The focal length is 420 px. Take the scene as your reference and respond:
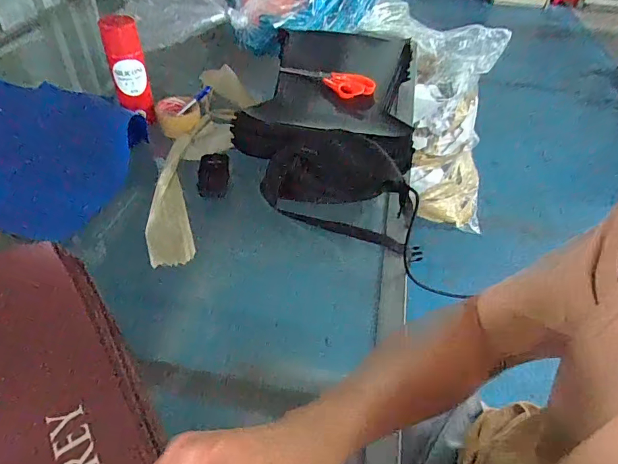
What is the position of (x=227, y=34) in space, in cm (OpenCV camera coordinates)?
(-21.1, -51.4, 110.0)

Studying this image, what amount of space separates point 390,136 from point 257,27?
0.56 m

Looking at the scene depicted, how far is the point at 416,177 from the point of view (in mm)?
1641

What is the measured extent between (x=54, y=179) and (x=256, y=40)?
0.60m

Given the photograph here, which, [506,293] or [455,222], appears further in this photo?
[455,222]

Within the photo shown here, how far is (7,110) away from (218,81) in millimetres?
466

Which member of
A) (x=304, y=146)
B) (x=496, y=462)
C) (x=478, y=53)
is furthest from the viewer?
(x=478, y=53)

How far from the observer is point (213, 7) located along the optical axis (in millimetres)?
1070

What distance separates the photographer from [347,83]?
2.818 ft

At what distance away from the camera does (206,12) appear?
1.06 m

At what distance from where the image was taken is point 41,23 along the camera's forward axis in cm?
140.9

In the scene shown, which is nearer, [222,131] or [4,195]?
[222,131]

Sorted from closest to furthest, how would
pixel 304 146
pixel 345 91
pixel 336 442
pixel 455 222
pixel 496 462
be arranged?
pixel 336 442, pixel 496 462, pixel 304 146, pixel 345 91, pixel 455 222

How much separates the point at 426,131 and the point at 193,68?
0.81m

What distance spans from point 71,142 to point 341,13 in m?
0.79

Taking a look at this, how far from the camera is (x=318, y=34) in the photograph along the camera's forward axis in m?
1.12

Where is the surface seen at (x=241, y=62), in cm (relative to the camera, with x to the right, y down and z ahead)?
(-19.2, -48.1, 120.2)

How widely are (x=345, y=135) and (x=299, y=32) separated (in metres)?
0.54

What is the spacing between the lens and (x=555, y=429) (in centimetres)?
35.9

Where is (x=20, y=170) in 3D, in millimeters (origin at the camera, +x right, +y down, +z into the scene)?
(-646, -138, 950)

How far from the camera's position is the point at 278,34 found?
1093 millimetres

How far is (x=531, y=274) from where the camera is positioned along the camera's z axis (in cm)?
36.0

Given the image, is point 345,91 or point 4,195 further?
point 4,195
